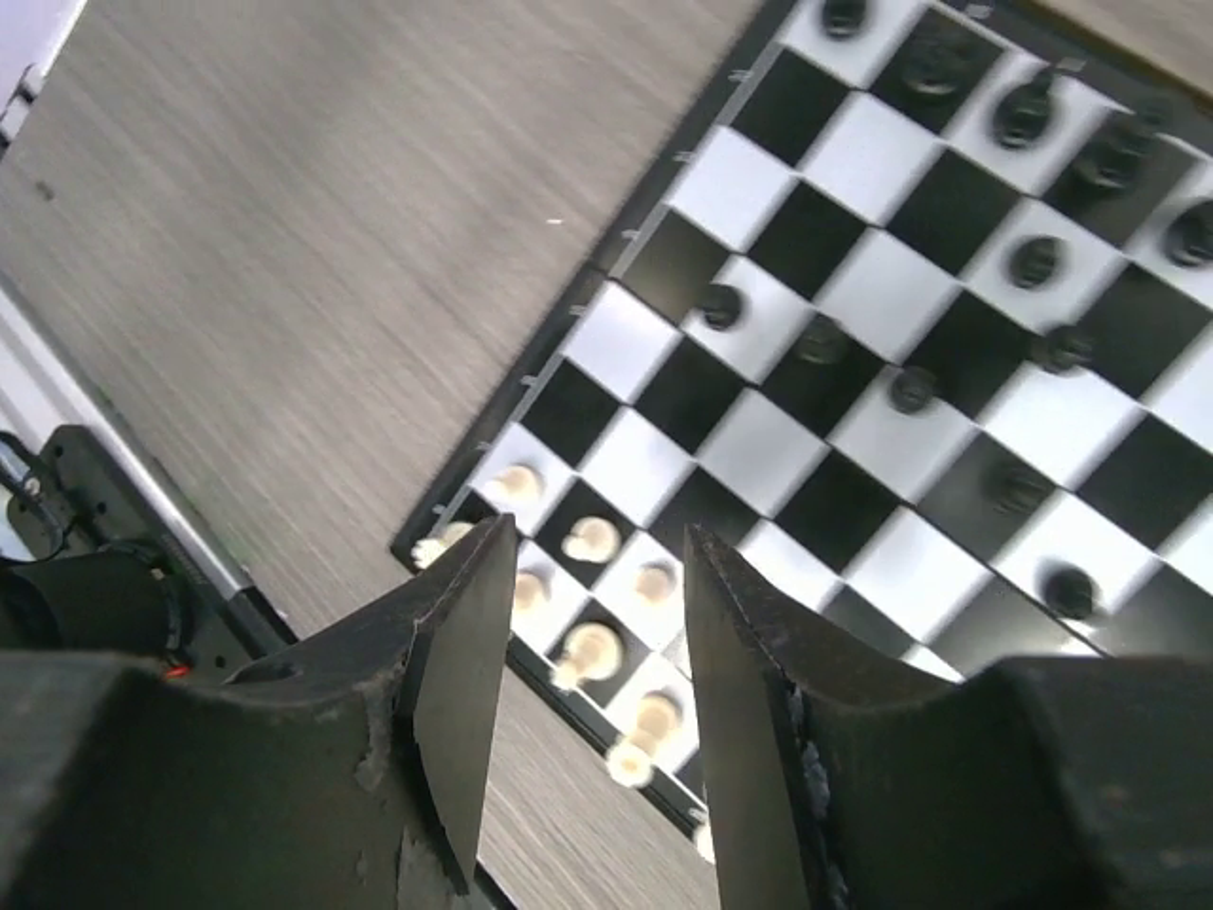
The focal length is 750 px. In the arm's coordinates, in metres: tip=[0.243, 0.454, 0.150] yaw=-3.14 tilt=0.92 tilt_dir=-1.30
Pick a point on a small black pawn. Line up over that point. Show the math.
Small black pawn: pixel (912, 393)
Going straight down, the gripper lands at: (710, 508)
Gap right in the picture ≈ 0.064 m
Gap up in the picture ≈ 0.038 m
Picture right, in the arm's axes = (cos(yaw), sin(yaw)) = (cos(-3.14), sin(-3.14)) = (-1.000, -0.002)
Picture up, in the arm's axes = (-sin(yaw), cos(yaw)) = (0.002, -1.000)
Move = gap right × picture right + gap up × picture up = 0.064 × (-1.000, -0.002) + 0.038 × (0.002, -1.000) = (-0.064, -0.038) m
Target = tip + move = (0.243, 0.454) + (-0.064, -0.038) = (0.179, 0.416) m
Distance to move = √((-0.064)² + (-0.038)²) = 0.074 m
Already lined up (within 0.02 m)? 0.074 ≥ 0.02, so no
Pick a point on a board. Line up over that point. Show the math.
Board: pixel (886, 336)
Going straight down, the gripper lands at: (710, 508)
Gap right in the picture ≈ 0.056 m
Gap up in the picture ≈ 0.057 m
Picture right, in the arm's axes = (cos(yaw), sin(yaw)) = (cos(-3.14), sin(-3.14)) = (-1.000, -0.002)
Picture up, in the arm's axes = (-sin(yaw), cos(yaw)) = (0.002, -1.000)
Move = gap right × picture right + gap up × picture up = 0.056 × (-1.000, -0.002) + 0.057 × (0.002, -1.000) = (-0.056, -0.057) m
Target = tip + move = (0.243, 0.454) + (-0.056, -0.057) = (0.187, 0.397) m
Distance to move = √((-0.056)² + (-0.057)²) = 0.080 m
Already lined up (within 0.02 m)? 0.080 ≥ 0.02, so no
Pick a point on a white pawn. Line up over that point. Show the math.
White pawn: pixel (592, 658)
Going straight down, the gripper lands at: (710, 508)
Gap right in the picture ≈ -0.039 m
Gap up in the picture ≈ -0.053 m
Picture right, in the arm's axes = (cos(yaw), sin(yaw)) = (cos(-3.14), sin(-3.14)) = (-1.000, -0.002)
Picture up, in the arm's axes = (-sin(yaw), cos(yaw)) = (0.002, -1.000)
Move = gap right × picture right + gap up × picture up = -0.039 × (-1.000, -0.002) + (-0.053) × (0.002, -1.000) = (0.039, 0.053) m
Target = tip + move = (0.243, 0.454) + (0.039, 0.053) = (0.282, 0.507) m
Distance to move = √(0.039² + 0.053²) = 0.066 m
Already lined up (within 0.02 m)? 0.066 ≥ 0.02, so no
